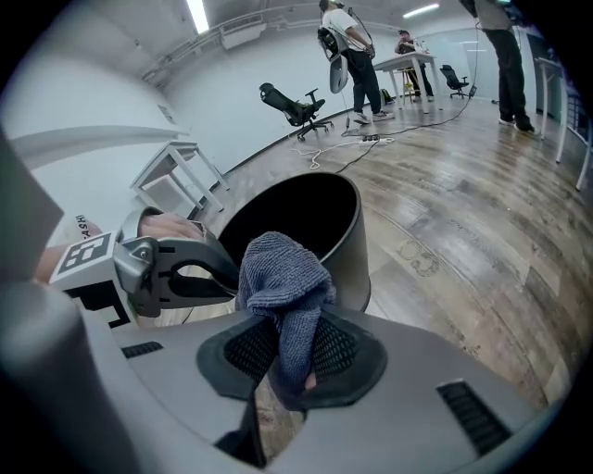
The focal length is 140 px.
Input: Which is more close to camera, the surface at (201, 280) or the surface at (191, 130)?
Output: the surface at (201, 280)
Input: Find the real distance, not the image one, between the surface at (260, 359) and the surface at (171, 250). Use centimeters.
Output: around 12.2 centimetres
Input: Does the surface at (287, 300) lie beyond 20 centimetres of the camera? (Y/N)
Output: N
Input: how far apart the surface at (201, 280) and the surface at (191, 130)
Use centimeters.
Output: around 389.1 centimetres
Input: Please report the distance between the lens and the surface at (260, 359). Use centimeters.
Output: around 7.3 centimetres
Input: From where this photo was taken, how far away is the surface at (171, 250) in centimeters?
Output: around 10.9 centimetres
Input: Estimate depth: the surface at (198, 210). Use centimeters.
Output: around 183.4 centimetres
